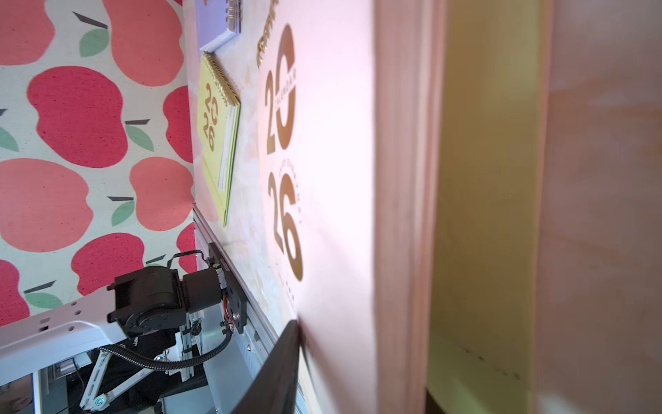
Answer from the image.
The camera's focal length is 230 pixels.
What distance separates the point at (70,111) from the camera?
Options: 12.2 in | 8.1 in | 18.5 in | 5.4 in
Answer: 18.5 in
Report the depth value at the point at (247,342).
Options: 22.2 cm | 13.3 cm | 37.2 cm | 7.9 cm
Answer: 37.2 cm
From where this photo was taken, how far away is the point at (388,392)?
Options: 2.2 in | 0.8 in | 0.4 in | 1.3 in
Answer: 2.2 in
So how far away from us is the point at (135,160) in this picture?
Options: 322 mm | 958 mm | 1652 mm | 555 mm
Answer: 555 mm
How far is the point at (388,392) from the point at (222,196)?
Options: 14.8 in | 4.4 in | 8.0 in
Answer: 14.8 in
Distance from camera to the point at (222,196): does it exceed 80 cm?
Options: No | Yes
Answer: No
